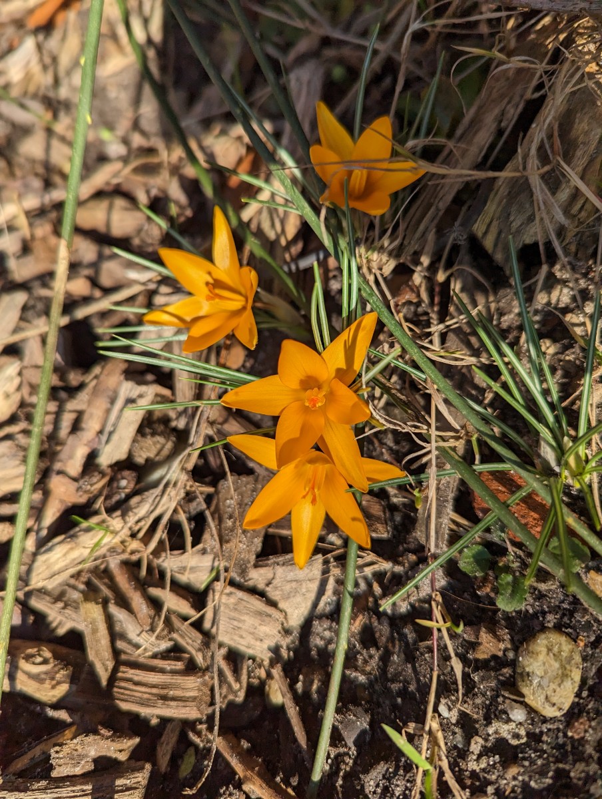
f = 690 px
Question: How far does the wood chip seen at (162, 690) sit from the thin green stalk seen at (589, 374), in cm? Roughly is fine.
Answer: Around 22 centimetres, point to point.

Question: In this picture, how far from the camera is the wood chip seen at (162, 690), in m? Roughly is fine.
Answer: Looks like 0.31 metres.

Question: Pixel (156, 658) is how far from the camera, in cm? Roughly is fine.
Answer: The camera is 31 centimetres from pixel (156, 658).

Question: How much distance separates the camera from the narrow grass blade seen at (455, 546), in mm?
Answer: I'd estimate 252 millimetres.

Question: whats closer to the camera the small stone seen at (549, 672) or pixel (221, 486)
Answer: The small stone seen at (549, 672), it seems.

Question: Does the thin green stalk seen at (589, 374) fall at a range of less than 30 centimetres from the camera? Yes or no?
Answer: yes

